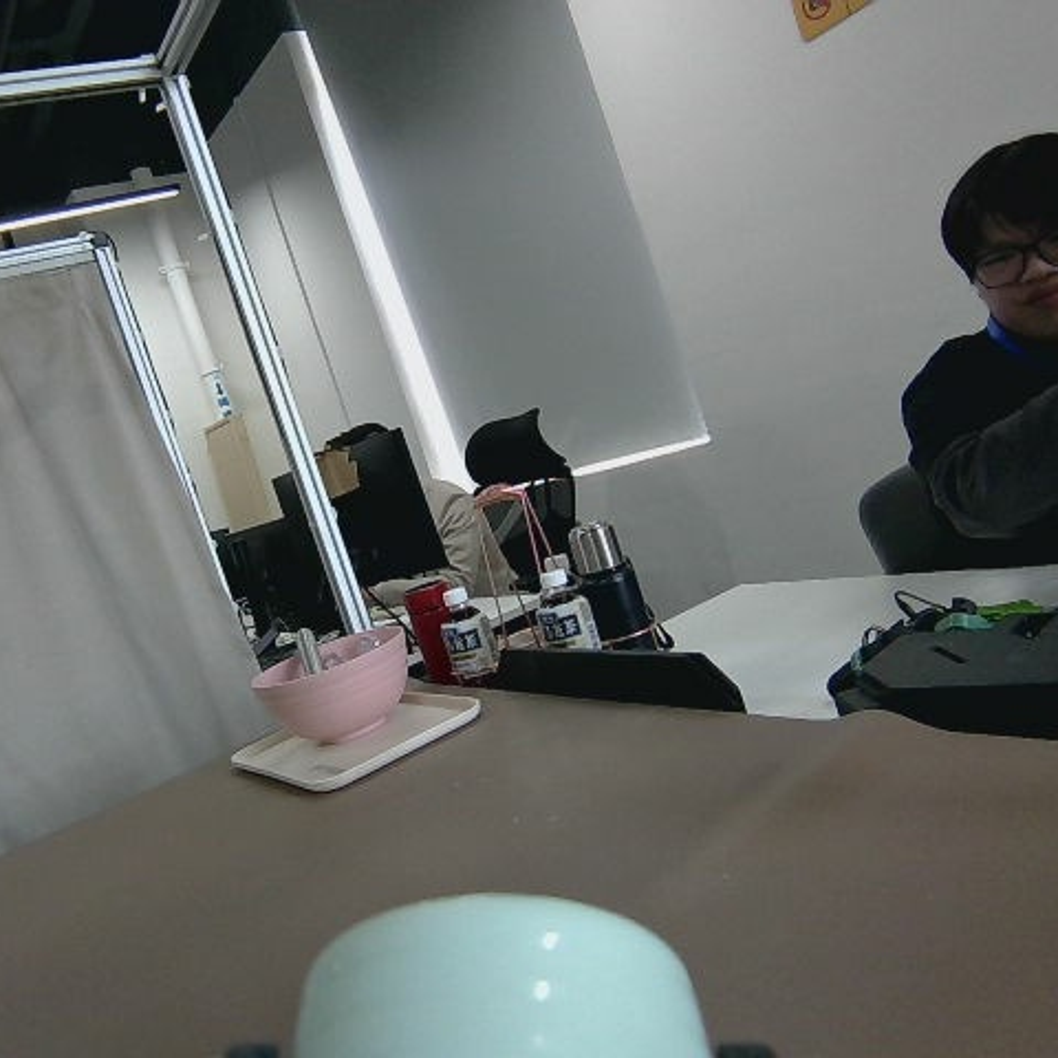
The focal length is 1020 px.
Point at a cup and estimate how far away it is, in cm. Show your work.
Position in the image: (472, 975)
Opposite edges: (309, 975), (686, 975)
Size in pixels = 686 - 309 = 377 px
Real size ≈ 5.3 cm
Depth = focal length × real size / size in pixels = 1020 × 5.3 / 377 = 14.3 cm
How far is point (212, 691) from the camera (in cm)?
197.9
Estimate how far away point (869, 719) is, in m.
0.72
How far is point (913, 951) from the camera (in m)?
0.47
